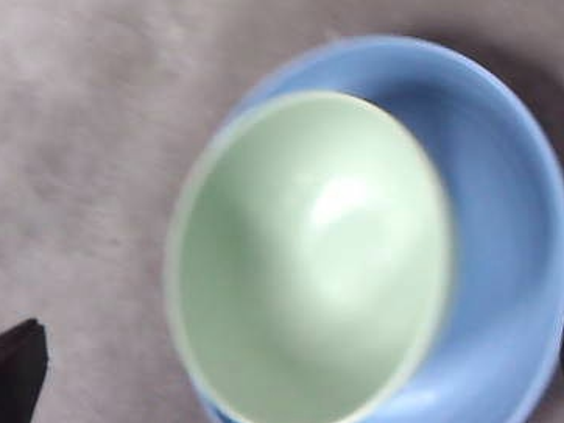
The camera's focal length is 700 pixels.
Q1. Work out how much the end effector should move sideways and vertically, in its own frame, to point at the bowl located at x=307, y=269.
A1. 0.1 cm right, 9.6 cm down

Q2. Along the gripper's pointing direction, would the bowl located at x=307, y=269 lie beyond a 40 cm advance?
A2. No

